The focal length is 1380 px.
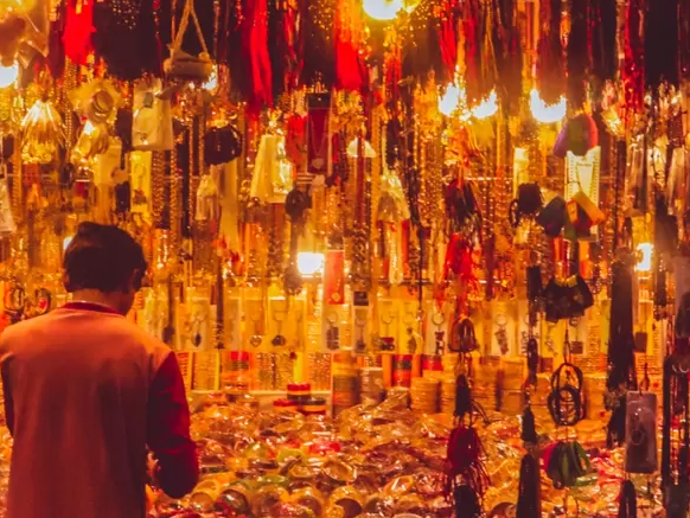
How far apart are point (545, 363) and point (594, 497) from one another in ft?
4.36

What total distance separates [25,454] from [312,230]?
191cm

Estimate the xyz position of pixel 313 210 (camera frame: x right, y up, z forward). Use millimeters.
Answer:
(-113, 175, 4948)

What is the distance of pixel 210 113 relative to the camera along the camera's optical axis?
4.72m

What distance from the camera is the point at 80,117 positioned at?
481 cm

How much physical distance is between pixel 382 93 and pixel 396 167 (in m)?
0.28

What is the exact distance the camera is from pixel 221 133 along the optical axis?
13.2 feet

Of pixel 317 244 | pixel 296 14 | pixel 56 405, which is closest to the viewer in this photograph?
pixel 56 405

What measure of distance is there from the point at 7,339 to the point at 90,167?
1587mm

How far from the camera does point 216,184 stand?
4.58 meters

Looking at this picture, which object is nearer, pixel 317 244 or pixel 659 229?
pixel 659 229

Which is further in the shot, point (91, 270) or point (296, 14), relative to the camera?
point (296, 14)

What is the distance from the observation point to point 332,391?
5263 mm

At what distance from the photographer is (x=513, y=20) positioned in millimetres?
3680

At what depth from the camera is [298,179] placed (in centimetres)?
458

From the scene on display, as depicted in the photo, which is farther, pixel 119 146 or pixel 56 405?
pixel 119 146

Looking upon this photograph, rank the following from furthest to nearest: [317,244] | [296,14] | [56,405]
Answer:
[317,244] → [296,14] → [56,405]

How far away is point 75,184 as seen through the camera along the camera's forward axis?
16.8ft

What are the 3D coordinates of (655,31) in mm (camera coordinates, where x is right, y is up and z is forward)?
(778, 571, 3450)

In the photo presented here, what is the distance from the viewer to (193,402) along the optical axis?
520 cm

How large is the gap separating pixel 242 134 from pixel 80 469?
6.85ft

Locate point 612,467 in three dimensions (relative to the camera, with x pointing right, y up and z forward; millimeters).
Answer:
(866, -676, 4443)

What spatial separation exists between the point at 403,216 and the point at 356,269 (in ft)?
1.00
